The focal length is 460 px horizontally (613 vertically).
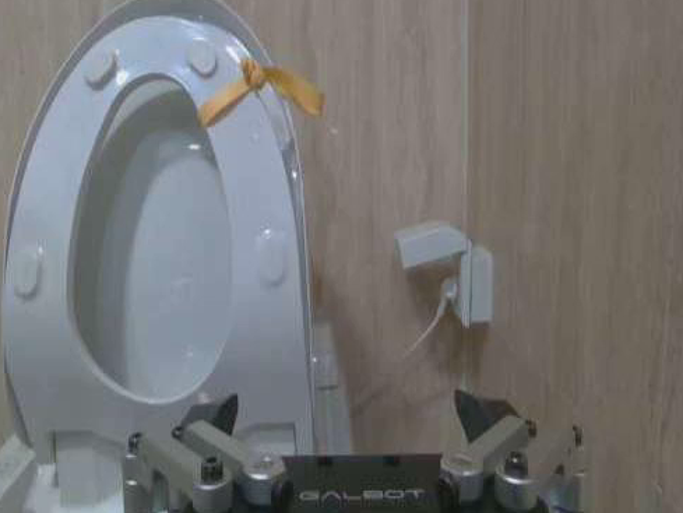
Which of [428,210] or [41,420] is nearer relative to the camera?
[41,420]

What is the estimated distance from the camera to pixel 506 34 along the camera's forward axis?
0.697 meters

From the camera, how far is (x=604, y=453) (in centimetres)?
46.5

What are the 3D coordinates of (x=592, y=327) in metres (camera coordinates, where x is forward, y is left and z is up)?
(0.480, -0.264, -0.056)

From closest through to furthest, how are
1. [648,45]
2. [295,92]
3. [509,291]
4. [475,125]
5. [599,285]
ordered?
[648,45], [599,285], [295,92], [509,291], [475,125]

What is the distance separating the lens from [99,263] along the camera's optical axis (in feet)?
1.869

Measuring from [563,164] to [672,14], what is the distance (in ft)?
0.581

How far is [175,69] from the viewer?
1.789 feet

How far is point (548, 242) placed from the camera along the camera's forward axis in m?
0.574

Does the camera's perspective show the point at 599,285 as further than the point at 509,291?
No

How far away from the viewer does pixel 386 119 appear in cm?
88.2

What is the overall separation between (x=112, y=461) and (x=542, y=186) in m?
0.627

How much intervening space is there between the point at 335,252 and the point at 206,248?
0.342 m

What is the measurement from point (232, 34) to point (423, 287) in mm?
530

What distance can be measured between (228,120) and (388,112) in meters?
0.420

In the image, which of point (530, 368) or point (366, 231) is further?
point (366, 231)

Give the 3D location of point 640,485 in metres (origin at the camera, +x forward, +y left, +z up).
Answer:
(0.410, -0.271, -0.156)

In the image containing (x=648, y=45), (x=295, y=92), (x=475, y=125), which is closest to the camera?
(x=648, y=45)

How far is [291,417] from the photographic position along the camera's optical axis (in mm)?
558

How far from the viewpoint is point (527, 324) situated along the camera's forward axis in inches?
25.29

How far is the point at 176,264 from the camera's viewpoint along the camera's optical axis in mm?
608

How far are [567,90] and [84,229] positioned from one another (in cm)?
59.1

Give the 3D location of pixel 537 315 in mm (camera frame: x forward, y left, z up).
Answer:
(608, -260, -59)
